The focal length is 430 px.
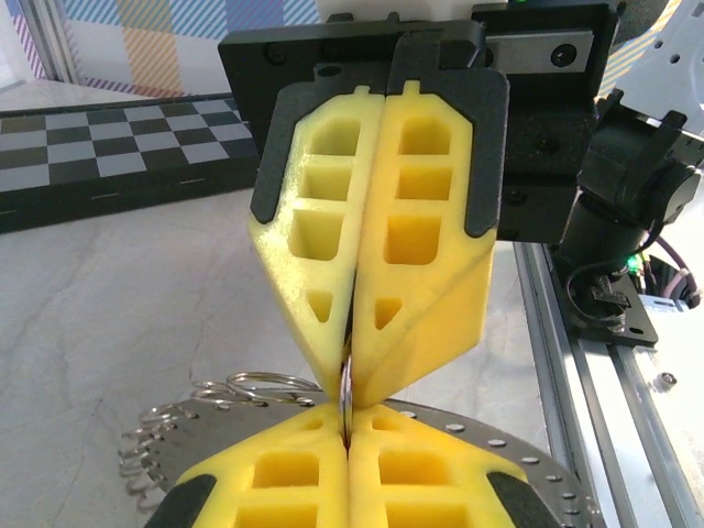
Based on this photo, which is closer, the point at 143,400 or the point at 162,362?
the point at 143,400

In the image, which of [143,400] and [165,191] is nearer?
[143,400]

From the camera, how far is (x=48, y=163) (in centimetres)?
39.7

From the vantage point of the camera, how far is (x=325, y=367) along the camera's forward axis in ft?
0.251

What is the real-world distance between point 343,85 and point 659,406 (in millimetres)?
327

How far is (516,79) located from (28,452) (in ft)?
0.973

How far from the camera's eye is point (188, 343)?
305 mm

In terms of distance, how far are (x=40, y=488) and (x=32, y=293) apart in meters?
0.162

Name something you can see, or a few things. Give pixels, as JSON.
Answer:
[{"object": "keys", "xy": [165, 429]}]

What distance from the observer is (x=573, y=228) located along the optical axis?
375 mm

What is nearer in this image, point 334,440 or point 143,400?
point 334,440

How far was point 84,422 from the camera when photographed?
0.830 ft

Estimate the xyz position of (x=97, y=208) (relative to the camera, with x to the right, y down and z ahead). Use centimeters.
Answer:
(-23.3, -5.3, 40.2)

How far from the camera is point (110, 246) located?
1.238ft

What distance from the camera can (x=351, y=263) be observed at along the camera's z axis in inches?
3.21

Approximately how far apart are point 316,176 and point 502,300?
315 mm

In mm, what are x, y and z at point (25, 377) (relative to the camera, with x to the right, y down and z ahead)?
(-204, 72, 272)

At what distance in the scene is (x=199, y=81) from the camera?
2.316ft
